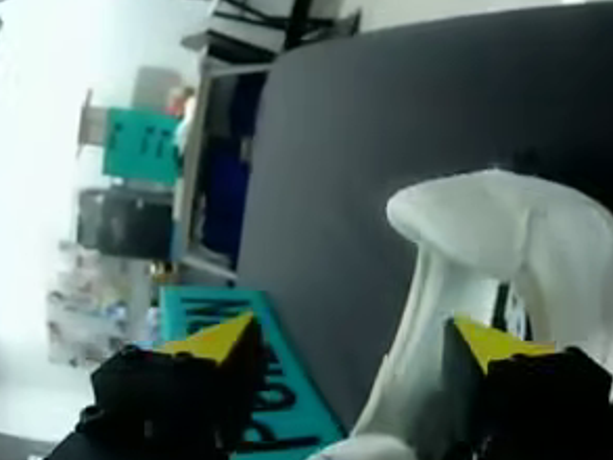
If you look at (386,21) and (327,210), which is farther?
(386,21)

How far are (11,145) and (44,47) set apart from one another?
0.716 meters

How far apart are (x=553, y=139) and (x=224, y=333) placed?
0.645ft

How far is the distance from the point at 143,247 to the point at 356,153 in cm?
238.5

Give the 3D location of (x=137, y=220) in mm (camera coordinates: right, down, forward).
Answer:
(-1019, -27, 2530)

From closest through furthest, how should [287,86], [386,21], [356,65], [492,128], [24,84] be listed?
[492,128], [356,65], [287,86], [386,21], [24,84]

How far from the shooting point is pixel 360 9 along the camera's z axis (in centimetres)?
214.4

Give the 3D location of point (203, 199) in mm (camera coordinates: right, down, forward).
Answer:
(-634, -173, 2681)

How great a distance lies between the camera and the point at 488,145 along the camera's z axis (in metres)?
0.257

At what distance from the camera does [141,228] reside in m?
2.544

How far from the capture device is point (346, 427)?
1.354 feet

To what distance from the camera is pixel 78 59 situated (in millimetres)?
2516

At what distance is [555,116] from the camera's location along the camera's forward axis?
0.673ft

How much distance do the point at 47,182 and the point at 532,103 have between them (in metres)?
3.182

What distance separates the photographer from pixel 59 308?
302.9 centimetres

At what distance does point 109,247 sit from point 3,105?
128.5 cm

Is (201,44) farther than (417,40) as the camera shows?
Yes

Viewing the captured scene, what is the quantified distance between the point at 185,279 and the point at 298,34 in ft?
5.958

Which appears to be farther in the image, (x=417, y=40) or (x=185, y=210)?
(x=185, y=210)

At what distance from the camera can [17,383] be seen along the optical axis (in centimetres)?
313.1

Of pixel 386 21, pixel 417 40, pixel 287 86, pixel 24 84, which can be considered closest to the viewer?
pixel 417 40

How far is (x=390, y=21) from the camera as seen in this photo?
186.2cm

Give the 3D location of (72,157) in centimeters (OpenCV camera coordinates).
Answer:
(-162.6, -42.6, 271.9)
